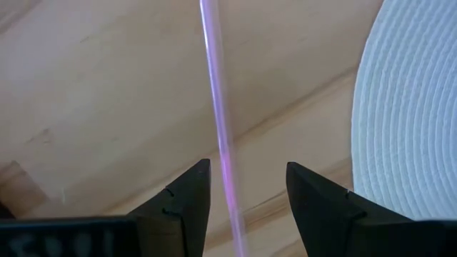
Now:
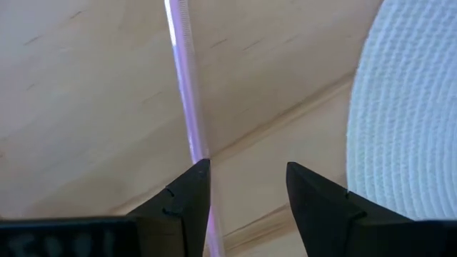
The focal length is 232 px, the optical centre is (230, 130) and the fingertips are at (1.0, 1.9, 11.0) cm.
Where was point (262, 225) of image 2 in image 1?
[279, 201]
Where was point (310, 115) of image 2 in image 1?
[319, 104]
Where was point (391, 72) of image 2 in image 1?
[388, 66]
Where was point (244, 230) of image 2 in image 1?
[264, 205]
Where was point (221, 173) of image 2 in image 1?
[242, 155]
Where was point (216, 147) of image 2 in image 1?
[239, 131]
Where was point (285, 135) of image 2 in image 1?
[297, 122]
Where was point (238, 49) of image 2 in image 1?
[260, 47]
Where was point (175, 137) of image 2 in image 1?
[204, 122]
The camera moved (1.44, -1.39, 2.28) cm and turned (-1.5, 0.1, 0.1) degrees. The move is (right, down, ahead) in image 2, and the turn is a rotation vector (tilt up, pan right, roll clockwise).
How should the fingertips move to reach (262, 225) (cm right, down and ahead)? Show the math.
In image 1: (279, 201)
Lens distortion: small
Corrected for the turn = (279, 201) rotated by (1.5, -0.1, -0.1) degrees = (278, 194)
Disparity in y = 194 − 225 = -31 px
Pixels from centre = 194 − 130 = 64 px
Depth = (focal length × move down − pixels from centre × move ahead) / disparity = (232 × (-1.39) − 64 × 2.28) / (-31) = (-322.48 − 145.92) / (-31) = -468.4 / (-31) = 15.1 cm
Right of the camera = (x − centre x) × depth / focal length = (262 − 230) × 15.1 / 232 = 2.1 cm
Down from the camera = (y − centre y) × depth / focal length = (225 − 130) × 15.1 / 232 = 6.2 cm
From the fingertips = (right, down, depth) − fingertips = (2.1, 6.2, 15.1) − (1.0, 1.9, 11.0) = (1.1, 4.3, 4.1) cm
If I closed now, would that point be between the fingertips? no
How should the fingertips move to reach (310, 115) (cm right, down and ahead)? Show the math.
In image 1: (319, 104)
Lens distortion: small
Corrected for the turn = (319, 104) rotated by (1.5, -0.1, -0.1) degrees = (319, 98)
Disparity in y = 98 − 115 = -17 px
Pixels from centre = 98 − 130 = -32 px
Depth = (focal length × move down − pixels from centre × move ahead) / disparity = (232 × (-1.39) − (-32) × 2.28) / (-17) = (-322.48 − (-72.96)) / (-17) = -249.52 / (-17) = 14.7 cm
Right of the camera = (x − centre x) × depth / focal length = (310 − 230) × 14.7 / 232 = 5.1 cm
Down from the camera = (y − centre y) × depth / focal length = (115 − 130) × 14.7 / 232 = -1.0 cm
From the fingertips = (right, down, depth) − fingertips = (5.1, -1.0, 14.7) − (1.0, 1.9, 11.0) = (4.1, -2.9, 3.7) cm
If I closed now, would that point be between the fingertips? no
